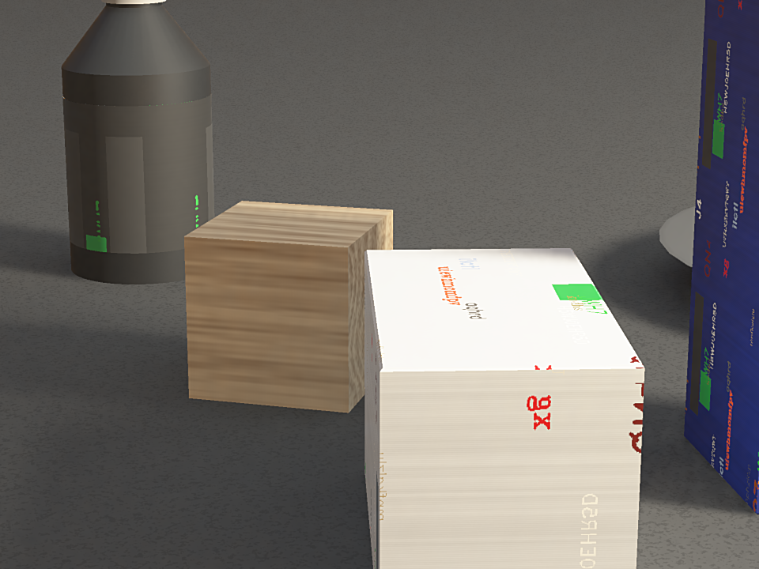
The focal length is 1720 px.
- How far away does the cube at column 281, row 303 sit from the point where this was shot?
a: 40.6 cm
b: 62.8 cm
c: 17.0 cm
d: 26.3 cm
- b
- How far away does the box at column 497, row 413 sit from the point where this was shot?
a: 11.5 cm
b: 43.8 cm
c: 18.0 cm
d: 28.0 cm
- b
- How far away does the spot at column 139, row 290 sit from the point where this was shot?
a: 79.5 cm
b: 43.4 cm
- a
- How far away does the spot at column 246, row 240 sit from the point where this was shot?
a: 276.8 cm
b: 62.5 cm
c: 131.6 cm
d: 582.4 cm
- b
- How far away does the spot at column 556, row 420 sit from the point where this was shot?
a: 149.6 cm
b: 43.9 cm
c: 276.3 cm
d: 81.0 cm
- b
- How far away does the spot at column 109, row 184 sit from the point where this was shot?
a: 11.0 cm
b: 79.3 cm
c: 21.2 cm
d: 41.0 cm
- b
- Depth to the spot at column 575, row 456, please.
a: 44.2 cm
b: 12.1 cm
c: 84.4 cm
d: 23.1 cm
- a
